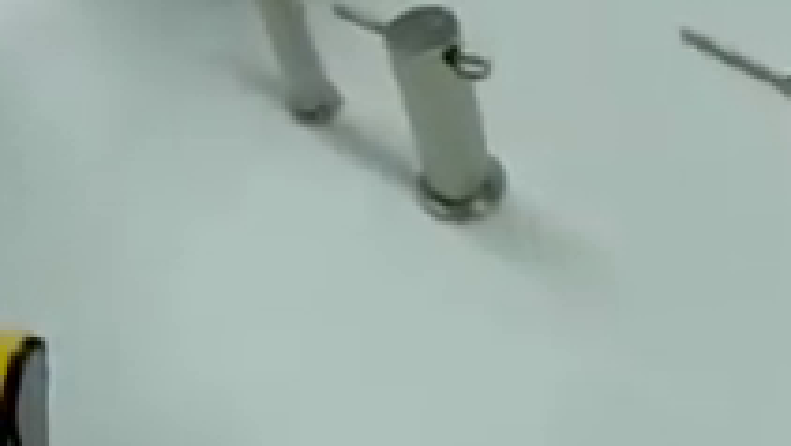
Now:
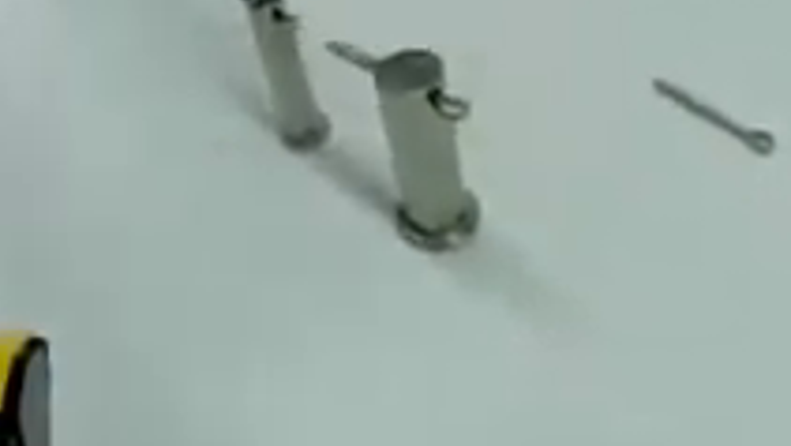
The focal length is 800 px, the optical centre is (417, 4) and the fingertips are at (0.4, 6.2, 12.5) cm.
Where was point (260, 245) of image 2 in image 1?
[276, 225]
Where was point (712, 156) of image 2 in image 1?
[744, 105]
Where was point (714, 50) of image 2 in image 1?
out of view
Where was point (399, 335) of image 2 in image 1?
[420, 309]
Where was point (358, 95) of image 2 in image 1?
[369, 61]
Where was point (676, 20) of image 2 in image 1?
out of view
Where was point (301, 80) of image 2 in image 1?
[309, 50]
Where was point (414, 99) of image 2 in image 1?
[430, 60]
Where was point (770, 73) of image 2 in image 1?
out of view
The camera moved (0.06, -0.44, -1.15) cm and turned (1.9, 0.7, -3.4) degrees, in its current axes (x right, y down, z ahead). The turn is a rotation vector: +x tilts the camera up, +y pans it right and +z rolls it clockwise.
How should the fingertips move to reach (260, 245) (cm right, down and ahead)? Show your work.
Same point in image 1: (276, 225)
Lens distortion: small
With the camera's turn undone = (276, 225) rotated by (-1.9, -0.7, 3.4) degrees = (251, 245)
Disparity in x = 251 − 260 = -9 px, too small to triangulate
Depth ≈ 25.2 cm
Right of the camera ≈ -5.2 cm
Down from the camera ≈ 8.0 cm
Offset = (right, down, depth) − fingertips = (-5.2, 8.0, 25.2) − (0.4, 6.2, 12.5) = (-5.6, 1.8, 12.7) cm
Between the fingers? no
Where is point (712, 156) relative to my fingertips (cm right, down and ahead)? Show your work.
Same point in image 1: (744, 105)
Lens distortion: too large to triangulate
Depth ≈ 25.5 cm
Right of the camera ≈ 10.0 cm
Down from the camera ≈ 5.2 cm
Offset = (right, down, depth) − fingertips = (10.0, 5.2, 25.5) − (0.4, 6.2, 12.5) = (9.6, -1.0, 13.0) cm
Between the fingers? no
